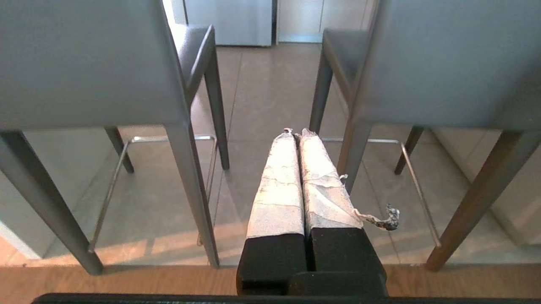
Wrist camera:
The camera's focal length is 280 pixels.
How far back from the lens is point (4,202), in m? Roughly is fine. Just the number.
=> 0.70
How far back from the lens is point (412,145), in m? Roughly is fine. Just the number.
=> 1.02
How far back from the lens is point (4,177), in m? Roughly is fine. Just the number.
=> 0.70
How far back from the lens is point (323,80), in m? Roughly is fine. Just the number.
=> 0.84
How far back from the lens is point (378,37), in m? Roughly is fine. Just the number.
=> 0.40
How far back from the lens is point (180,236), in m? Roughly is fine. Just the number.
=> 0.89
